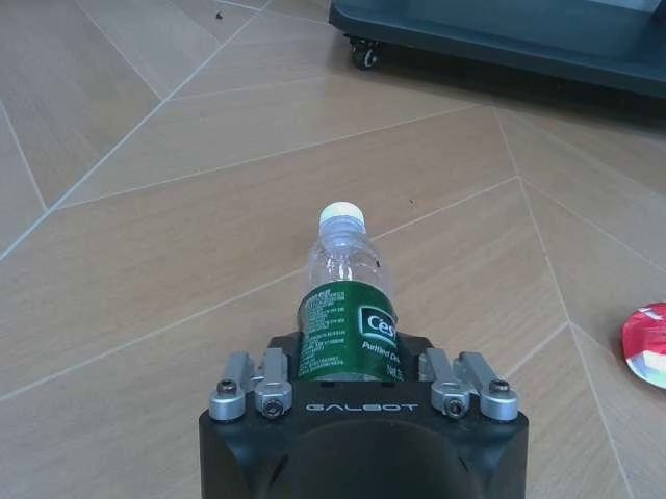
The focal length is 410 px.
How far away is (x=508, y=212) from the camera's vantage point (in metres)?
0.398

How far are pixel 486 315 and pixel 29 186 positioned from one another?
1.204 ft

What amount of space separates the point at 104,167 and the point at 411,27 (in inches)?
15.80

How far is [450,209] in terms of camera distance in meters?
0.386

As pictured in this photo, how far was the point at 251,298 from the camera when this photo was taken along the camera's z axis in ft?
0.912

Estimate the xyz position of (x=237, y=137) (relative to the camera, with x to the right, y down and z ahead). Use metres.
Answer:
(-0.092, -0.119, 0.418)

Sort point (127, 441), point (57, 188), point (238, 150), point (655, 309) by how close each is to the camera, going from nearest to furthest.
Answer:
point (127, 441) < point (655, 309) < point (57, 188) < point (238, 150)

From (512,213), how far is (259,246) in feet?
0.823

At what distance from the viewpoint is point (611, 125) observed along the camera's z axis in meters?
0.600

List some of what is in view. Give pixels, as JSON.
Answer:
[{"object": "green label", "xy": [346, 334]}]

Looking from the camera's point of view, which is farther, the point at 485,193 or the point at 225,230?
the point at 485,193

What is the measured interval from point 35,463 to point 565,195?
1.620 feet

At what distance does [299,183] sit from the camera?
378 mm

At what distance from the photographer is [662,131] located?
614mm

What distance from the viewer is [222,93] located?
1.579 feet

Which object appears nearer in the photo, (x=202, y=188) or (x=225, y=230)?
(x=225, y=230)

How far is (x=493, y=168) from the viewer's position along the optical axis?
0.454 m

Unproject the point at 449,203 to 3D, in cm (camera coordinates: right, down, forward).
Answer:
(11.8, -4.8, 39.4)
